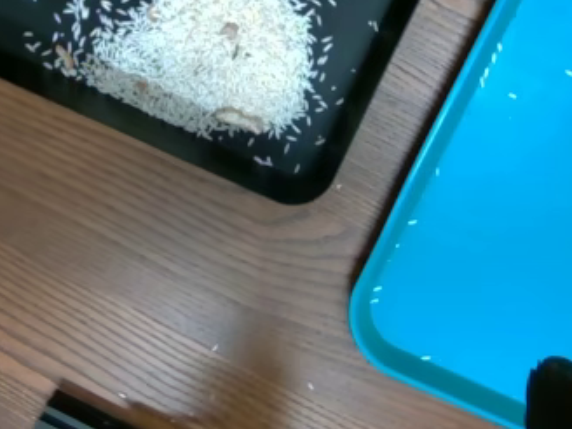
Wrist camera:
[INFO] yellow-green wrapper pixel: No yellow-green wrapper in view
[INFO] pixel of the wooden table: column 49, row 265
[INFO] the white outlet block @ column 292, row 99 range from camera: Not in view
